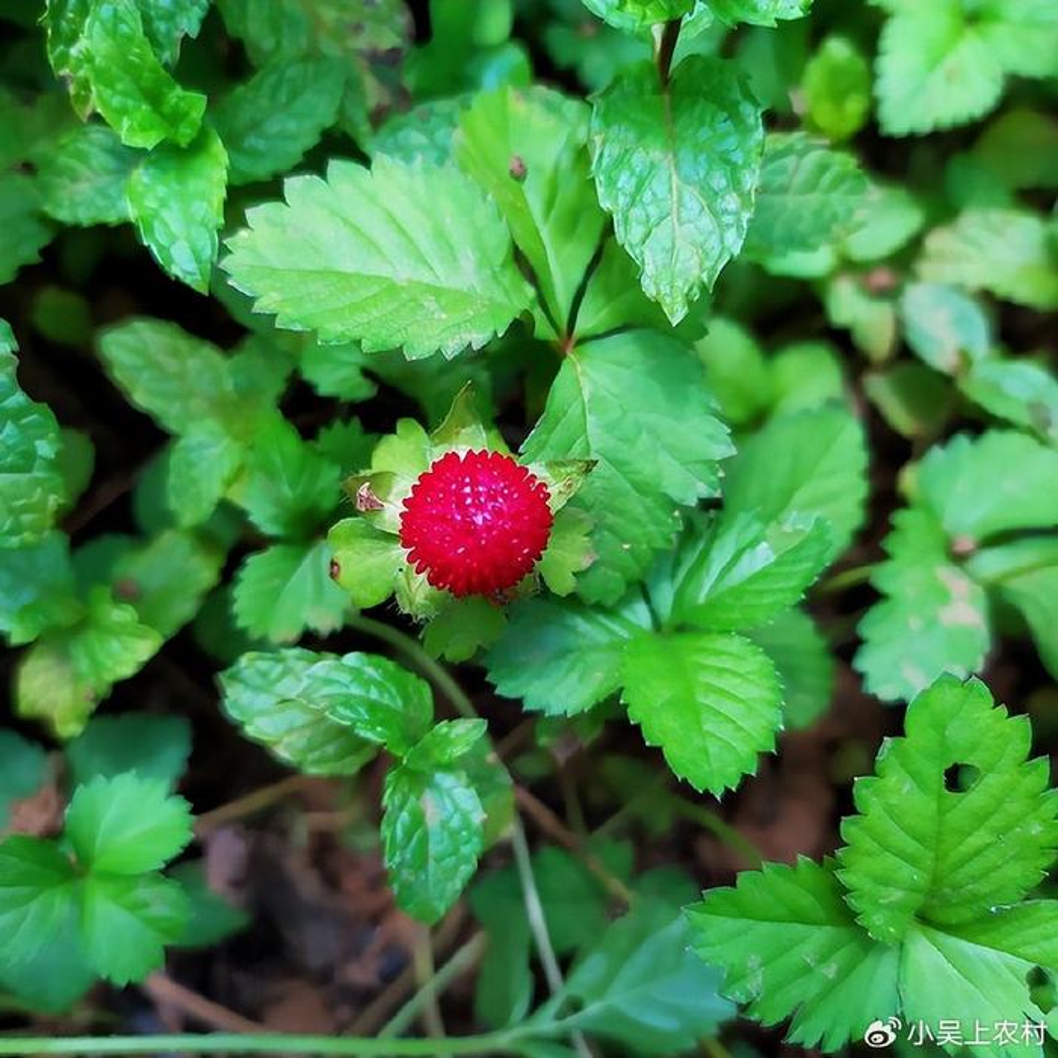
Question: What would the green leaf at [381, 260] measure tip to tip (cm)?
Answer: 2.7

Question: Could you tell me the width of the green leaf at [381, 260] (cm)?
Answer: 1.8

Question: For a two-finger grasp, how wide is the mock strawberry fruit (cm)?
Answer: 1.3

